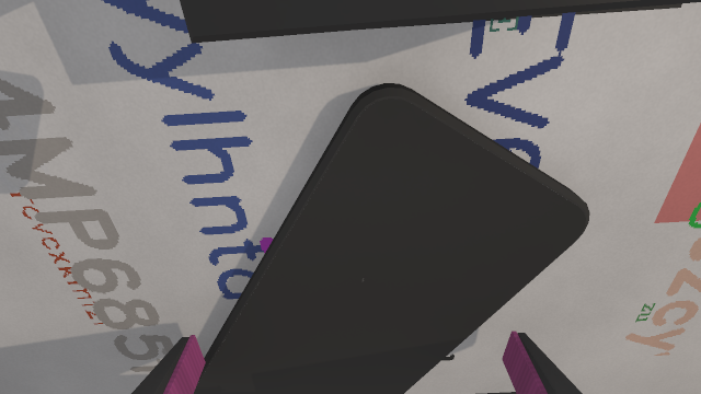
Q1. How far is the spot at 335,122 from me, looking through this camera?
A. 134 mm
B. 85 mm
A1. B

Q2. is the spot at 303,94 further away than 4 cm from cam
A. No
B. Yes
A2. B

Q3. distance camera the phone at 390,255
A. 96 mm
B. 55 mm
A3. A

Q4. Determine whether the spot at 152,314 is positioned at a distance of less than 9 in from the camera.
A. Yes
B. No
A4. A

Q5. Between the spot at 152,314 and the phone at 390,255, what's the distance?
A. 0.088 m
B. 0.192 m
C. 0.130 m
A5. A

